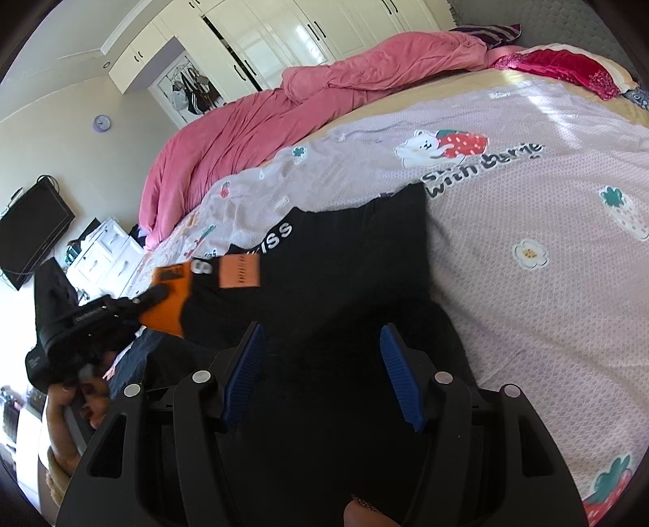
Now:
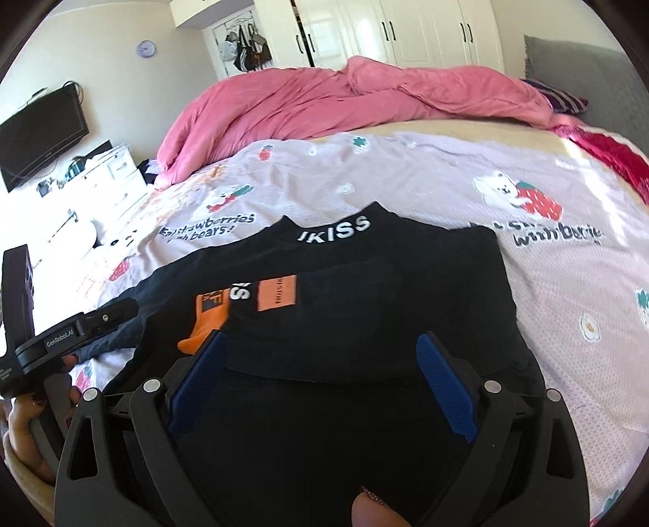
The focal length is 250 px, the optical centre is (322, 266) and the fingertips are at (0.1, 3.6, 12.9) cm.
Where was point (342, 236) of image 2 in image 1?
[272, 246]
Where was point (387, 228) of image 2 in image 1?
[305, 226]
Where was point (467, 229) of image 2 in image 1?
[373, 201]
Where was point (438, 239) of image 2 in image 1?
[347, 221]
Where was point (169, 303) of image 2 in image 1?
[164, 339]
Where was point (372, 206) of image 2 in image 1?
[291, 212]
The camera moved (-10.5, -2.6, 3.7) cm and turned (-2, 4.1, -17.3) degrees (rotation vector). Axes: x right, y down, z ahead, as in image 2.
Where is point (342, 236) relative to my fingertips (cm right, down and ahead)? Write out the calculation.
In image 1: (272, 246)
Lens distortion: small
Corrected for the turn = (272, 246) rotated by (2, -4.1, 17.3) degrees = (263, 220)
Shift in x = 263 - 342 = -79 px
Pixels from centre = 263 - 322 = -59 px
Depth = (focal length * move right - pixels from centre * move ahead) / shift = (250 * (-10.5) - (-59) * 3.7) / (-79) = (-2625 - (-218.3)) / (-79) = -2406.7 / (-79) = 30.5 cm
Right of the camera: about 2.5 cm
Down from the camera: about -3.8 cm
Offset = (right, down, depth) - fingertips = (2.5, -3.8, 30.5) - (0.1, 3.6, 12.9) = (2.4, -7.4, 17.6) cm
If I closed now, would that point be between the fingertips? no
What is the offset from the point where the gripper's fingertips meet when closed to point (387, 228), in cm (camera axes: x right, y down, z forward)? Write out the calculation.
In image 1: (305, 226)
Lens distortion: small
Corrected for the turn = (305, 226) rotated by (2, -4.1, 17.3) degrees = (301, 211)
Shift in x = 301 - 387 = -86 px
Pixels from centre = 301 - 322 = -21 px
Depth = (focal length * move right - pixels from centre * move ahead) / shift = (250 * (-10.5) - (-21) * 3.7) / (-86) = (-2625 - (-77.7)) / (-86) = -2547.3 / (-86) = 29.6 cm
Right of the camera: about 8.0 cm
Down from the camera: about -4.7 cm
Offset = (right, down, depth) - fingertips = (8.0, -4.7, 29.6) - (0.1, 3.6, 12.9) = (7.9, -8.3, 16.7) cm
If I closed now, would that point be between the fingertips? no
